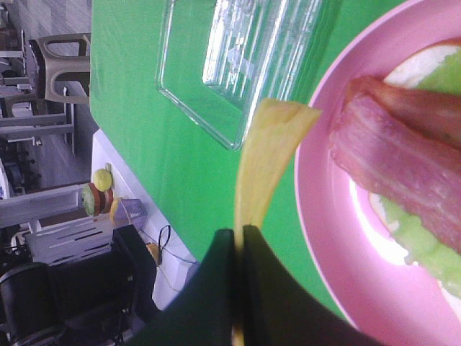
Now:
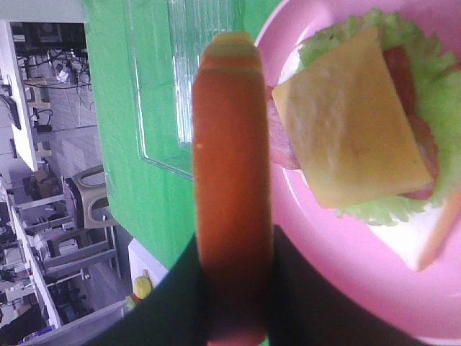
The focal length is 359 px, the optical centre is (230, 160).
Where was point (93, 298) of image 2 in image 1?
[41, 165]
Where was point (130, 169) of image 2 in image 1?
[125, 76]
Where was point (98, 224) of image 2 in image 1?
[59, 98]
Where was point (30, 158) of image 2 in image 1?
out of view
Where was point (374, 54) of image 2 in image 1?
out of view
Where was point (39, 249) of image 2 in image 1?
out of view
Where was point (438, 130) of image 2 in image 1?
out of view
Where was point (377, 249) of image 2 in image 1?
[431, 298]
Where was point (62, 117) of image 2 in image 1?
out of view
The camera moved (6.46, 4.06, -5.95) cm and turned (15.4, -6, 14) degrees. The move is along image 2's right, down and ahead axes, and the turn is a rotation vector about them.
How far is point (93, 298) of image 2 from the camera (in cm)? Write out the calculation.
Match in image 1: (41, 165)
Lens distortion: small
Corrected for the turn = (41, 165) rotated by (-15.4, 6, -14) degrees = (96, 303)
Parallax in y = 303 - 298 = 5 px, too small to triangulate
Depth by eye: about 403.8 cm
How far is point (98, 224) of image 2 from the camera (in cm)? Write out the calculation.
Match in image 1: (59, 98)
Lens distortion: small
Corrected for the turn = (59, 98) rotated by (-15.4, 6, -14) degrees = (104, 232)
Parallax in y = 232 - 224 = 8 px, too small to triangulate
Depth by eye: about 203.0 cm
